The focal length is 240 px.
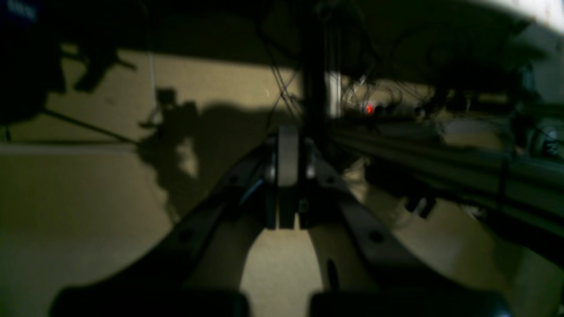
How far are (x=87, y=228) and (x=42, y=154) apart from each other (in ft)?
0.766

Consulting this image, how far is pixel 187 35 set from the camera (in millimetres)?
638

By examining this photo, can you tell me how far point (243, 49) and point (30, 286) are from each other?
0.938m

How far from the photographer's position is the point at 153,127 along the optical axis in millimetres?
670

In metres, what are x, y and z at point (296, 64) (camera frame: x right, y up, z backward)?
(0.029, 0.283, -0.698)

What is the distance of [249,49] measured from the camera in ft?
2.203

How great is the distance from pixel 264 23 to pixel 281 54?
93mm

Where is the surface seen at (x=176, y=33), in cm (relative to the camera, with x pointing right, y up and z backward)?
(-29.2, 34.0, -63.2)

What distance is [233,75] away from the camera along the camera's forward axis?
2.225ft

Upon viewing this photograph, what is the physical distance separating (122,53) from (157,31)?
0.108 meters

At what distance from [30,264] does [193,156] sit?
57.0 centimetres

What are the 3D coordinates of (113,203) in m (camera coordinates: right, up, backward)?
(-0.502, -0.122, -0.687)

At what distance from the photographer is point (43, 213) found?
66.2 cm

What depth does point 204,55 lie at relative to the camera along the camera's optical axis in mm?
656

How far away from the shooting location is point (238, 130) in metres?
0.708

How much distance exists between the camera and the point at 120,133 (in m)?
0.659

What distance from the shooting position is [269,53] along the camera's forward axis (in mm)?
682

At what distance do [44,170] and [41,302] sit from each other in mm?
414
